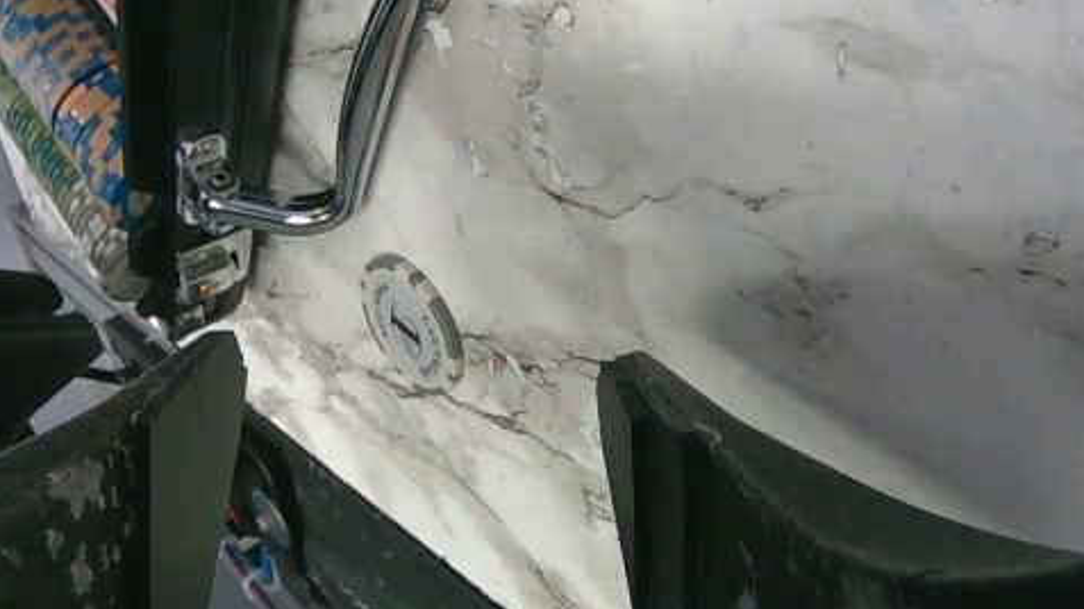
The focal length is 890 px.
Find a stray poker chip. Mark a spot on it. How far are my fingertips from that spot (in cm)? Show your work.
Where the fingertips would meet: pixel (424, 373), depth ≈ 14.9 cm
Stray poker chip: pixel (410, 319), depth ≈ 23.2 cm
Forward = object depth - fingertip depth = 23.2 - 14.9 = 8.3 cm
Right of the fingertips ≈ -0.7 cm
Down from the fingertips ≈ -0.3 cm
Distance = √(forward² + right² + down²) = √(8.3² + (-0.7)² + (-0.3)²) = 8.3 cm
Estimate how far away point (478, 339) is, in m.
0.215
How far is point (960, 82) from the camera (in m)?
0.105
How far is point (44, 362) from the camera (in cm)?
25.5
